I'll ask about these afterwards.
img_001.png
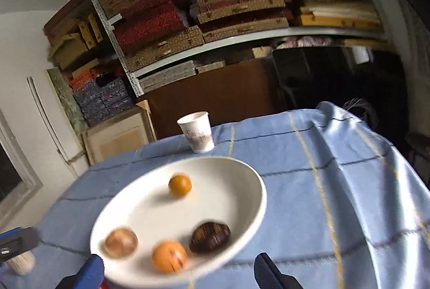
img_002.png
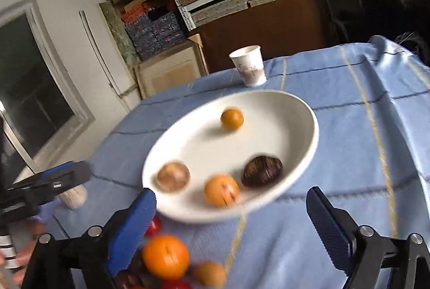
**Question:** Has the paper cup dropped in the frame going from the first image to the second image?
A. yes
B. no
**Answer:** B

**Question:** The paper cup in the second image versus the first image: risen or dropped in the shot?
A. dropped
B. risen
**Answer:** B

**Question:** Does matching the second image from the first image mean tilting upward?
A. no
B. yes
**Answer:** A

